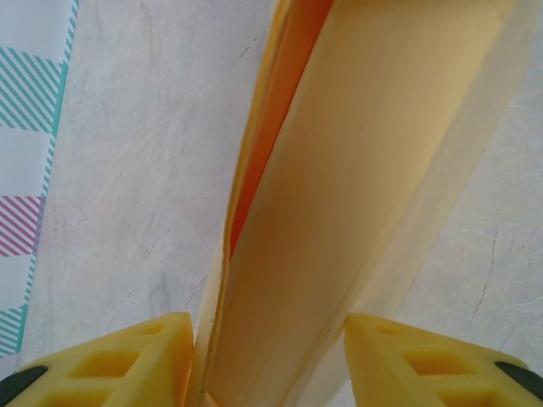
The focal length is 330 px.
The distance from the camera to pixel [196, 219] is 260 millimetres.
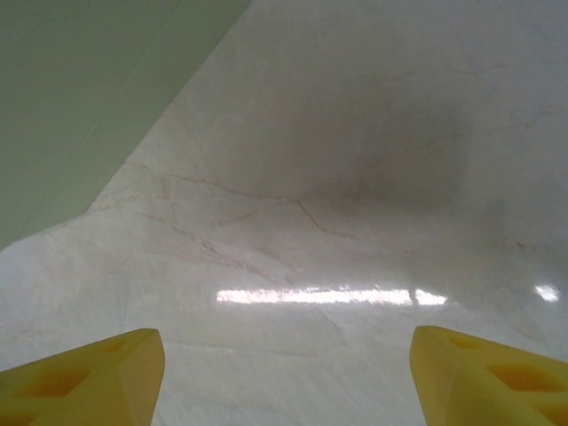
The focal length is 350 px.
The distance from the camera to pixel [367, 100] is 122 millimetres.
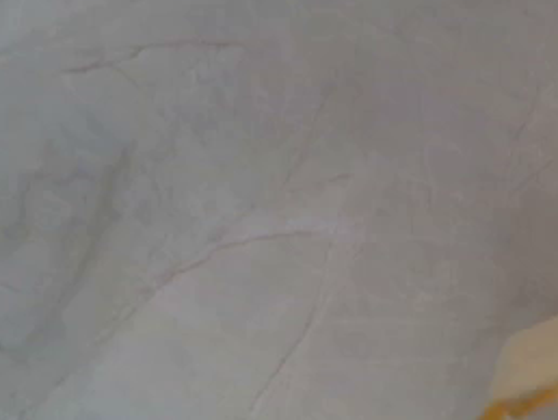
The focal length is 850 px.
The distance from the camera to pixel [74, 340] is 244 millimetres.
